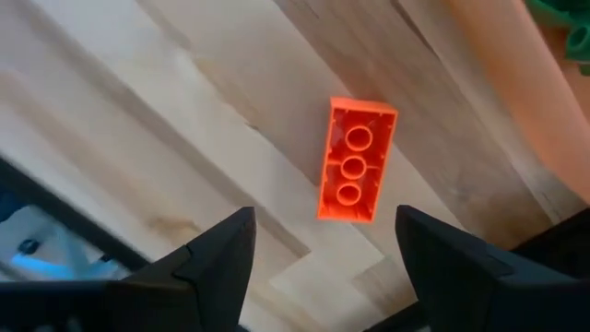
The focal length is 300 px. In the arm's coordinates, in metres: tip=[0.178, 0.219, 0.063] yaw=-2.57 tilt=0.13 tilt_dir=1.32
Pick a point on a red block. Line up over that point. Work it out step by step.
Red block: at (358, 161)
Going straight down, the gripper lands at: (331, 160)
Gap right in the image ≈ 0.014 m
Gap up in the image ≈ -0.002 m
Image right, in the arm's axes = (cos(yaw), sin(yaw)) = (cos(-2.57), sin(-2.57)) = (-0.841, -0.541)
Image up, in the arm's axes = (-sin(yaw), cos(yaw)) = (0.541, -0.841)
Move = gap right * image right + gap up * image up = 0.014 * (-0.841, -0.541) + (-0.002) * (0.541, -0.841) = (-0.013, -0.006) m
Goal = tip + move = (0.178, 0.219) + (-0.013, -0.006) = (0.165, 0.213) m
Distance to move = sqrt((-0.013)^2 + (-0.006)^2) = 0.014 m
Already lined up (within 0.02 m)? 0.014 < 0.02, so yes
